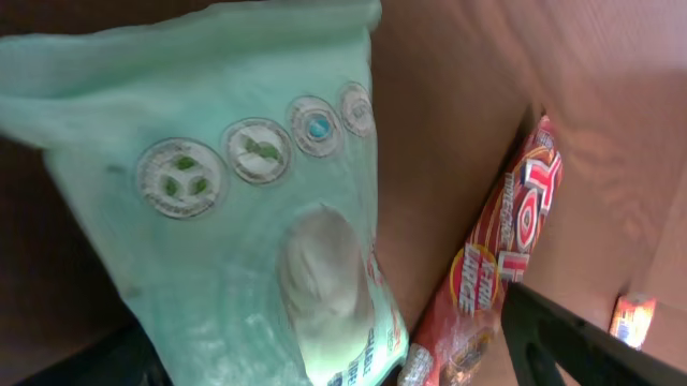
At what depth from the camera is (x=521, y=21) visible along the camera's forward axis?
6.77 inches

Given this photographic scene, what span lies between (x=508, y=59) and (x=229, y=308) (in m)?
0.171

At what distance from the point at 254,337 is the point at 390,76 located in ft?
0.316

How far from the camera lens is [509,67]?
0.568 feet

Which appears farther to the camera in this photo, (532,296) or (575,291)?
(575,291)

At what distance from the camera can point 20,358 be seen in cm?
7.6

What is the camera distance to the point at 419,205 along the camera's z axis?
0.495 feet

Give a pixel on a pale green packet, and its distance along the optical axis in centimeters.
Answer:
(247, 214), 7.0 centimeters

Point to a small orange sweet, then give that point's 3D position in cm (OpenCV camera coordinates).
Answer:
[633,315], at (38.0, 16.1, 44.7)

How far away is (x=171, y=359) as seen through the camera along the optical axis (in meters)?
0.069

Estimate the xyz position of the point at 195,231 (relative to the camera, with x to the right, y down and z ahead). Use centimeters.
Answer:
(-2.7, 0.7, 6.5)

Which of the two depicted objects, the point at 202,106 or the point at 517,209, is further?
the point at 517,209

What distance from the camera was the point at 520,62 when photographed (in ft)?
0.587

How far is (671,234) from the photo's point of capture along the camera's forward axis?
0.554 meters

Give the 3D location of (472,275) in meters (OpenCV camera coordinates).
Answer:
(0.065, 0.041, 0.172)

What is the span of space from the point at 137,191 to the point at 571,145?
0.272m

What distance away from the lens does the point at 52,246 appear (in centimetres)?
7.6

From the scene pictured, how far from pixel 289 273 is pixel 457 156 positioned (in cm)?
11.4
